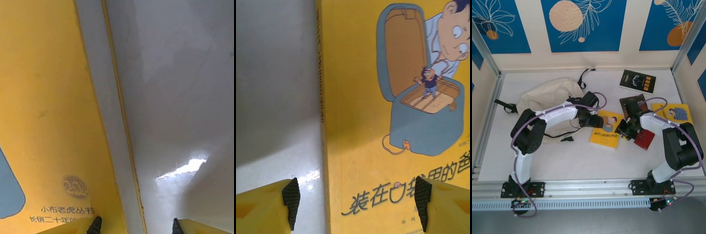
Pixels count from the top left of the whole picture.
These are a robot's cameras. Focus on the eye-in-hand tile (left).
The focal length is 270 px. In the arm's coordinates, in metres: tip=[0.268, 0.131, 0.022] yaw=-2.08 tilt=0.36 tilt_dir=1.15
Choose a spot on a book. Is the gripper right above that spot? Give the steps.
Book: pixel (4, 108)
Going straight down, the gripper lands at: (136, 230)
Error right in the picture ~ -0.040 m
Error up in the picture ~ 0.043 m
Picture right, in the arm's axes = (cos(yaw), sin(yaw)) = (cos(-2.08), sin(-2.08)) = (-0.487, -0.873)
Picture up, in the arm's axes = (-sin(yaw), cos(yaw)) = (0.873, -0.487)
Move = error right * picture right + error up * picture up = -0.040 * (-0.487, -0.873) + 0.043 * (0.873, -0.487) = (0.057, 0.014) m
New position = tip + move = (0.268, 0.131) + (0.057, 0.014) = (0.325, 0.145) m
Distance to move = sqrt(0.057**2 + 0.014**2) = 0.059 m
Lined up (within 0.02 m)? 0.059 >= 0.02, so no
